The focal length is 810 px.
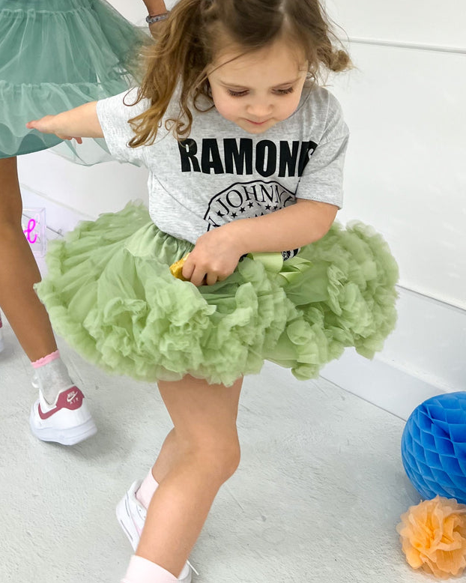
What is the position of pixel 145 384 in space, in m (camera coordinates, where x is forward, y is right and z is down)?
(1.79, -0.19, 0.21)

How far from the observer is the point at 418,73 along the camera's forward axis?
4.79ft

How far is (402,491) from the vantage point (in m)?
1.45

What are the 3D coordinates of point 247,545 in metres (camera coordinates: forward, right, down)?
(1.32, 0.02, 0.42)

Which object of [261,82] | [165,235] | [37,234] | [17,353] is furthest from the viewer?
[37,234]

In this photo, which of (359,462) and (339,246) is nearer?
(339,246)

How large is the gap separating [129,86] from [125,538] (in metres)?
0.79

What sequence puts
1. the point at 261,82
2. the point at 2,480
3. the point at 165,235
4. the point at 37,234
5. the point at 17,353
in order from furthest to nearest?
the point at 37,234 > the point at 17,353 > the point at 2,480 > the point at 165,235 > the point at 261,82

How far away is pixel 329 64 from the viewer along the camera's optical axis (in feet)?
3.45

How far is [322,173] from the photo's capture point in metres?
1.09

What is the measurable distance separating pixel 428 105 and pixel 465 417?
559mm

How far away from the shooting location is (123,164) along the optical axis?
7.17 feet

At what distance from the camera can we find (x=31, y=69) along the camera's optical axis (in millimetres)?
1357

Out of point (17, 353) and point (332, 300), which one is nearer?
point (332, 300)

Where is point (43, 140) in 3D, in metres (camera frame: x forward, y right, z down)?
(1.33, -0.31, -0.25)

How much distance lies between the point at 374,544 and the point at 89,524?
48 centimetres

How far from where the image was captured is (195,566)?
1278 millimetres

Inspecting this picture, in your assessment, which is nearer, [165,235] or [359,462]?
[165,235]

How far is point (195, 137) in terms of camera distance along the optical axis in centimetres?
107

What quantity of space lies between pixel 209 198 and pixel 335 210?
0.57 feet

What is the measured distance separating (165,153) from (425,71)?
60 cm

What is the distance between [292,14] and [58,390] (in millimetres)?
893

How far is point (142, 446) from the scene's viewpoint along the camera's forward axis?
5.14 feet
